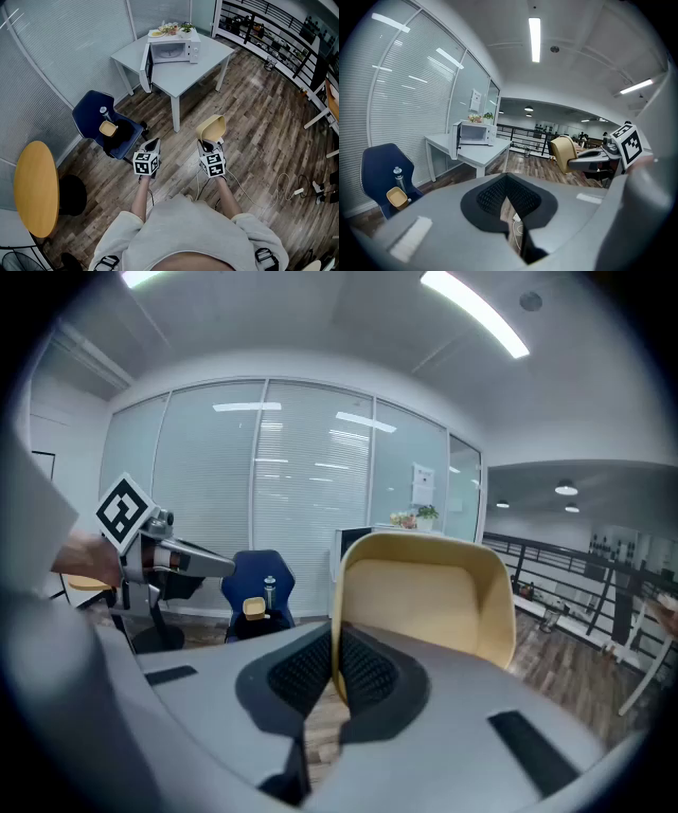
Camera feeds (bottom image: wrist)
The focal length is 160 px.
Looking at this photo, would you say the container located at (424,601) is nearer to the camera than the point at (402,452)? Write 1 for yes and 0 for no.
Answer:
1
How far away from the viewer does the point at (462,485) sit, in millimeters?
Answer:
around 1935 millimeters
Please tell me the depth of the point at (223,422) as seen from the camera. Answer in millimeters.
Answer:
around 1050 millimeters
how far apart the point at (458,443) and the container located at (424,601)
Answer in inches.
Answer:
around 108.8 inches
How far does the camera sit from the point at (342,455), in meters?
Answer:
around 1.400 meters
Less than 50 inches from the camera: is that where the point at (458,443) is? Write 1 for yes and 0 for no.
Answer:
0
